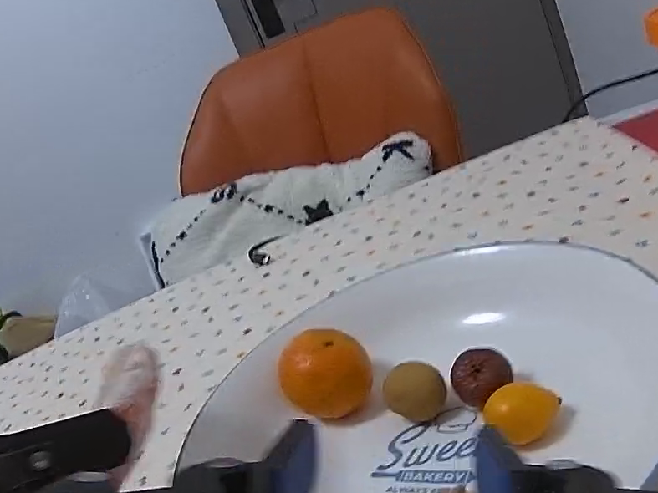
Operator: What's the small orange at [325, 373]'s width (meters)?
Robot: 0.043 meters
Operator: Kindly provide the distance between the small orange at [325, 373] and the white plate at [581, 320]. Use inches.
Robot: 4.4 inches
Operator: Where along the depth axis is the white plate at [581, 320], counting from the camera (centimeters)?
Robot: 25.8 centimeters
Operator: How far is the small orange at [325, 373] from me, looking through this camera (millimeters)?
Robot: 269 millimeters
